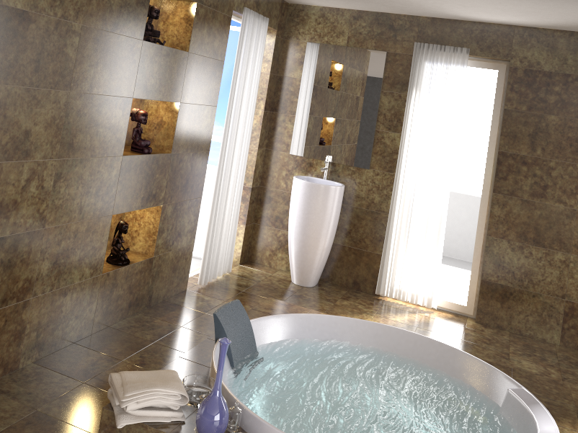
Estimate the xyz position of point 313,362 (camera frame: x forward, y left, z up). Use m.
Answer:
(3.96, -0.14, -0.82)

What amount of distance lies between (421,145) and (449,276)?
83.6 inches

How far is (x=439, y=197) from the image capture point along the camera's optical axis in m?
5.51

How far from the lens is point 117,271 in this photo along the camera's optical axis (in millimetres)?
4071

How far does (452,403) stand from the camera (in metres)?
3.81

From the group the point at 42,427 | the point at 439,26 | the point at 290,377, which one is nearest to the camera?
the point at 42,427

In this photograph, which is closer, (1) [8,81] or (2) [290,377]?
(1) [8,81]

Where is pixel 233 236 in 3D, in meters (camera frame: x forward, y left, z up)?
(5.58, 0.48, -0.16)

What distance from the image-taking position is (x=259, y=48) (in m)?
5.26

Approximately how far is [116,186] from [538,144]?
3.42 meters

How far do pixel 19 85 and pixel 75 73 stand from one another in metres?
0.39

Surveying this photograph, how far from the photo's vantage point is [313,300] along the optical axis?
5.38m

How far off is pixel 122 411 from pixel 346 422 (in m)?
1.08

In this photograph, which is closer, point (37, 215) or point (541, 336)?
point (37, 215)

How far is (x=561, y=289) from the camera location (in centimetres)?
532

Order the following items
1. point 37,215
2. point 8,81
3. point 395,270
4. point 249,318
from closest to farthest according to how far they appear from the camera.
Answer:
point 8,81, point 37,215, point 249,318, point 395,270

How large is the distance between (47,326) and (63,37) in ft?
5.10

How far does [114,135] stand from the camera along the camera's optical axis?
144 inches

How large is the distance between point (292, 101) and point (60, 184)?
2.98 metres

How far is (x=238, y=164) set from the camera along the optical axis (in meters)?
5.37

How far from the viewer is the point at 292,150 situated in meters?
5.92

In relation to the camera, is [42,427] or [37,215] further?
[37,215]

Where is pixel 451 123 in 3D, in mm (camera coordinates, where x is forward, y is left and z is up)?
(5412, -1408, 791)
